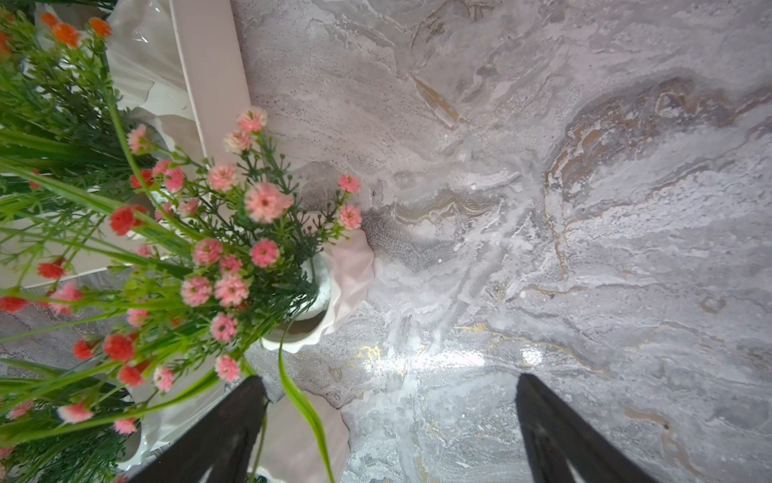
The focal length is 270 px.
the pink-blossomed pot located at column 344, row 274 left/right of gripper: left
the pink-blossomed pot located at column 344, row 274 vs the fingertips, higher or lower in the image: higher
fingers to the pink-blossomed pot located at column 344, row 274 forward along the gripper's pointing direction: 90 millimeters
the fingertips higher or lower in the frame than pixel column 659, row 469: higher
